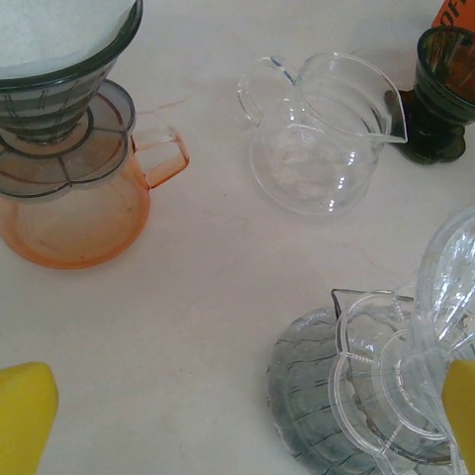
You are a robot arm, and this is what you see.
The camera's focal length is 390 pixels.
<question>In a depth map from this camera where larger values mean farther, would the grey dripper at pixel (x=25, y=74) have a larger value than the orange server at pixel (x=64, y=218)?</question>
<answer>no</answer>
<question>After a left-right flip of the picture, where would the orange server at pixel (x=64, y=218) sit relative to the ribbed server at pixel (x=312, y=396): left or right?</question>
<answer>right</answer>
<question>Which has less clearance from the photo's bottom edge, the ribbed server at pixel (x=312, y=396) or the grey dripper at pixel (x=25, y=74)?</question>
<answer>the ribbed server</answer>
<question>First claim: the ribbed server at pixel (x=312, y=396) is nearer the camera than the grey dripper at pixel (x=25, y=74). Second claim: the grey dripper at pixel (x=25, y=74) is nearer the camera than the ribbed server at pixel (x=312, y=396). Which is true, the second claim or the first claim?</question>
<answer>the second claim</answer>
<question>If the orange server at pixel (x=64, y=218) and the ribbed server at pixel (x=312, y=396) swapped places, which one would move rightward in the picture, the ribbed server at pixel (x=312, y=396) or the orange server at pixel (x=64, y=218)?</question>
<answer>the orange server</answer>
